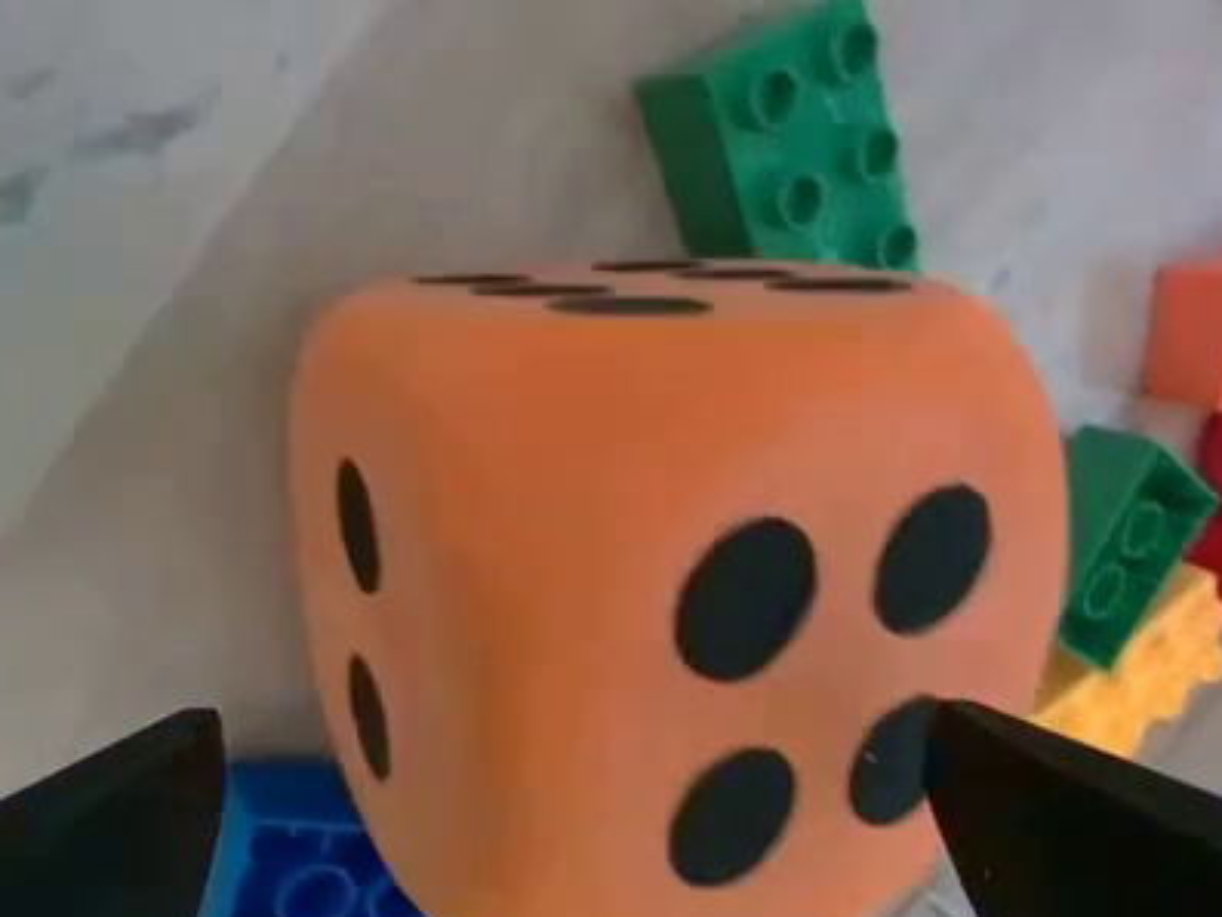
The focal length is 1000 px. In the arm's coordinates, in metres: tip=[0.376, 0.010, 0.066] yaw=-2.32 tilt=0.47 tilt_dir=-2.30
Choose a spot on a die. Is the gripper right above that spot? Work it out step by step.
Die: at (669, 616)
Where the gripper would land: (568, 737)
Gap right in the image ≈ 0.003 m
Gap up in the image ≈ 0.018 m
Image right, in the arm's axes = (cos(yaw), sin(yaw)) = (cos(-2.32), sin(-2.32)) = (-0.681, -0.732)
Image up, in the arm's axes = (-sin(yaw), cos(yaw)) = (0.732, -0.681)
Move = gap right · image right + gap up · image up = 0.003 · (-0.681, -0.732) + 0.018 · (0.732, -0.681) = (0.011, -0.014) m
Target = tip + move = (0.376, 0.010) + (0.011, -0.014) = (0.387, -0.004) m
Distance to move = √(0.011² + (-0.014)²) = 0.018 m
Lined up (within 0.02 m)? 0.018 < 0.02, so yes
